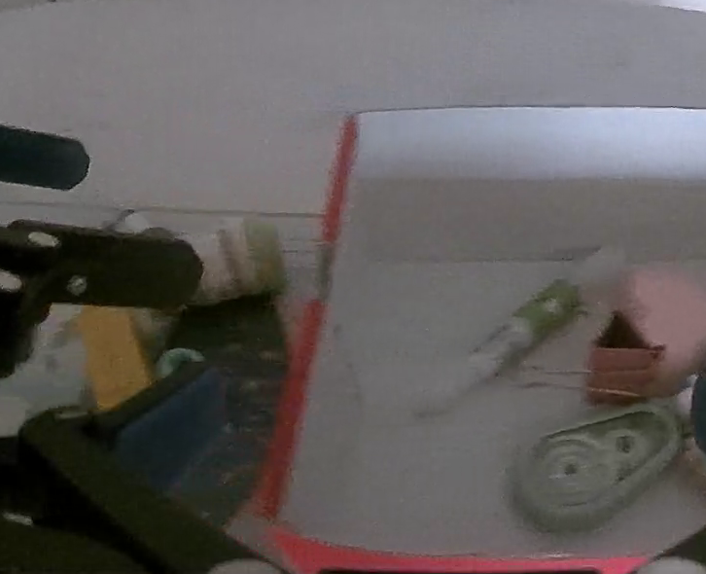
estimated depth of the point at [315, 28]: 58.5 centimetres.
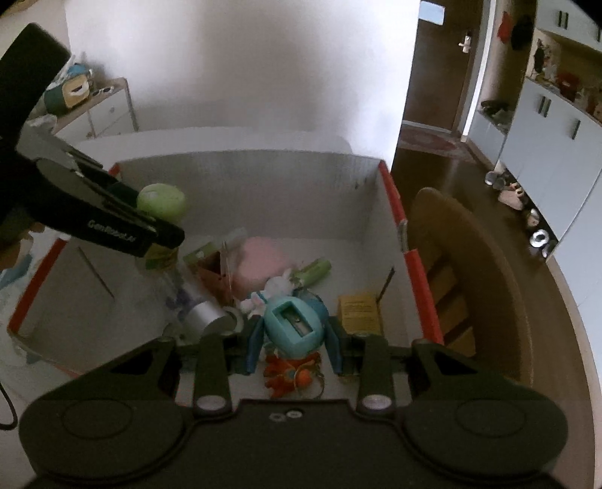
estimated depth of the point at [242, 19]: 75.6 centimetres.
